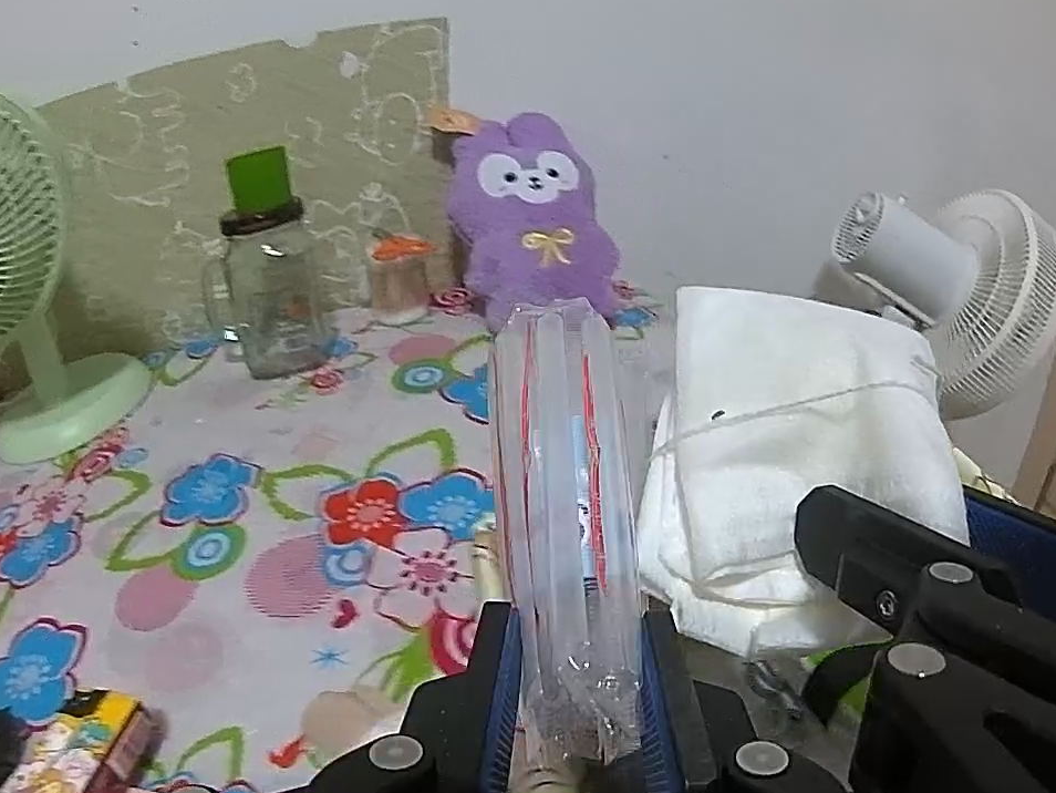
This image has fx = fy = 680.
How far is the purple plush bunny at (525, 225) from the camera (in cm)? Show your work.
Actual size ≈ 11.7 cm
Edges: (467, 240), (594, 209)
Size in pixels = √((594 - 467)² + (240 - 209)²) = 131 px
Distance from the camera = focal length · actual size / size in pixels = 680 · 11.7 / 131 = 60.7 cm
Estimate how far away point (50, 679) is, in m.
0.270
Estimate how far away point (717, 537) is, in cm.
13.0
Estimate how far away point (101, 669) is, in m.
0.279
